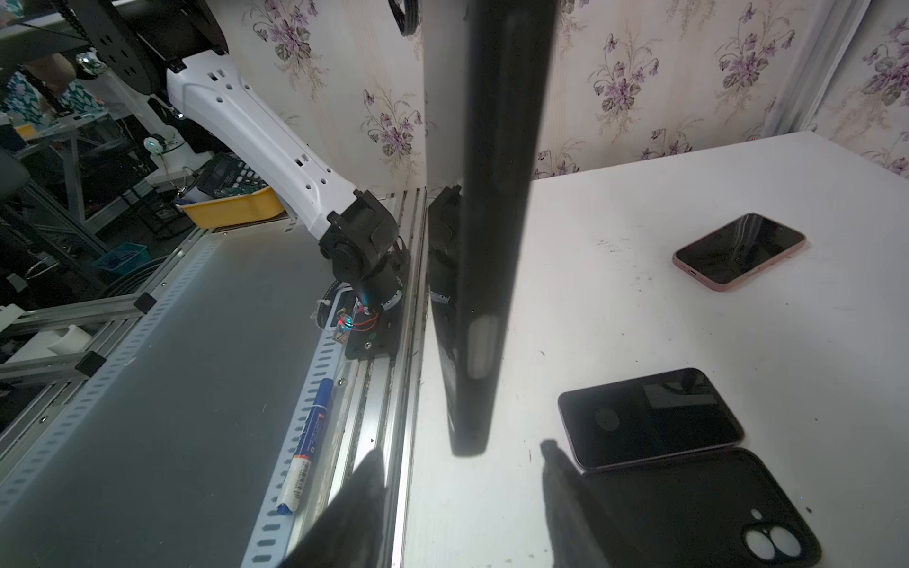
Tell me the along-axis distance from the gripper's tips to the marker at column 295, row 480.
approximately 5.2 inches
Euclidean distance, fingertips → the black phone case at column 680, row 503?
approximately 10.5 inches
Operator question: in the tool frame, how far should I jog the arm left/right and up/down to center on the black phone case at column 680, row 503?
7.0 inches to the right / 6.9 inches down
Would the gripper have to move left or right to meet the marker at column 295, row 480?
left
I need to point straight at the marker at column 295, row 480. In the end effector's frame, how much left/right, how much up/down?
6.3 inches to the left / 8.3 inches down
